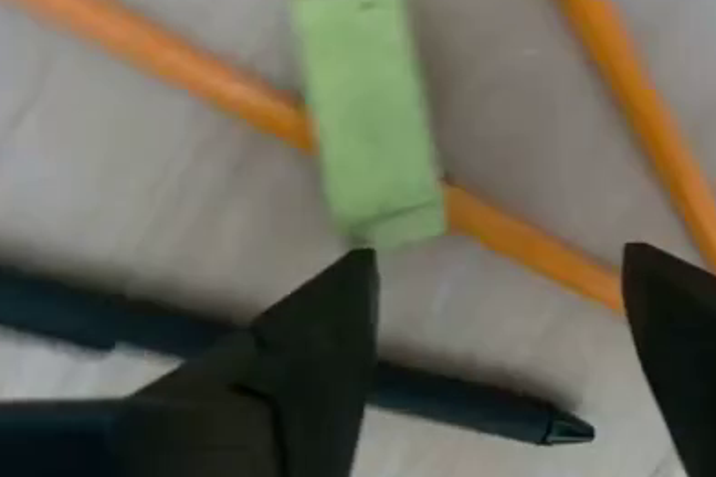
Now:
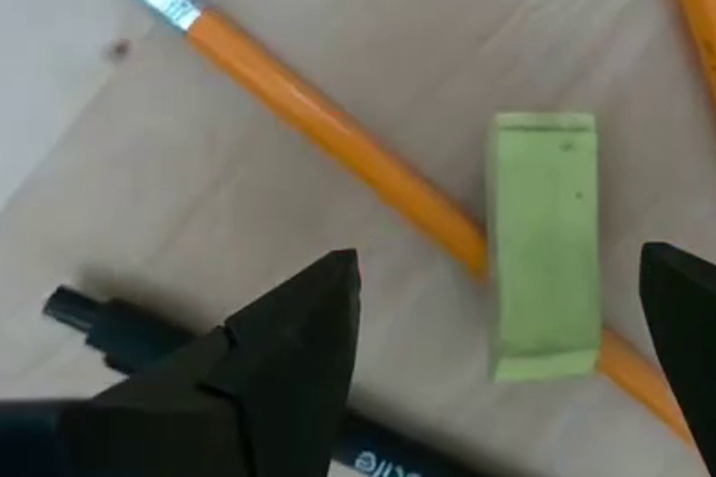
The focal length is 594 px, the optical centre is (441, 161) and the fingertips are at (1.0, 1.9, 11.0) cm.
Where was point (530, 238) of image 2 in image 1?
[350, 101]
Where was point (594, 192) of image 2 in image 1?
[409, 46]
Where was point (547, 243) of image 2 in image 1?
[369, 103]
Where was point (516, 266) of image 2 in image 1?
[341, 133]
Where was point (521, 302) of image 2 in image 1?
[351, 168]
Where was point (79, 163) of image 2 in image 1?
out of view
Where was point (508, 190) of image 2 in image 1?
[318, 57]
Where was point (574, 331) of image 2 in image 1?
[414, 190]
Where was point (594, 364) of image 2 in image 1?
[444, 221]
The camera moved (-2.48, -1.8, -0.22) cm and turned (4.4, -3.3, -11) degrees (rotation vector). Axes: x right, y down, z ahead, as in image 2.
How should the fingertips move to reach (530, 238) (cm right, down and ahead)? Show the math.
Same point in image 1: (350, 101)
Lens distortion: small
Without the rotation = (350, 101) rotated by (-4.4, 3.3, 11) degrees = (394, 134)
Disparity in x = 394 - 530 = -136 px
Pixels from centre = 394 - 441 = -47 px
Depth = (focal length * move right - pixels from centre * move ahead) / disparity = (594 * (-2.48) - (-47) * (-0.22)) / (-136) = (-1473.12 - 10.34) / (-136) = -1483.46 / (-136) = 10.9 cm
Right of the camera = (x - centre x) * depth / focal length = (530 - 441) * 10.9 / 594 = 1.6 cm
Down from the camera = (y - centre y) * depth / focal length = (238 - 161) * 10.9 / 594 = 1.4 cm
Offset = (right, down, depth) - fingertips = (1.6, 1.4, 10.9) - (1.0, 1.9, 11.0) = (0.6, -0.5, -0.1) cm
Would the fingertips close on that exact spot? yes
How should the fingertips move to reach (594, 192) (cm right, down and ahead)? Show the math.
Same point in image 1: (409, 46)
Lens distortion: small
Without the rotation = (409, 46) rotated by (-4.4, 3.3, 11) degrees = (461, 92)
Disparity in x = 461 - 594 = -133 px
Pixels from centre = 461 - 441 = 20 px
Depth = (focal length * move right - pixels from centre * move ahead) / disparity = (594 * (-2.48) - 20 * (-0.22)) / (-133) = (-1473.12 - (-4.4)) / (-133) = -1468.72 / (-133) = 11.0 cm
Right of the camera = (x - centre x) * depth / focal length = (594 - 441) * 11.0 / 594 = 2.8 cm
Down from the camera = (y - centre y) * depth / focal length = (192 - 161) * 11.0 / 594 = 0.6 cm
Offset = (right, down, depth) - fingertips = (2.8, 0.6, 11.0) - (1.0, 1.9, 11.0) = (1.8, -1.3, 0.0) cm
Would the fingertips close on that exact spot? maybe
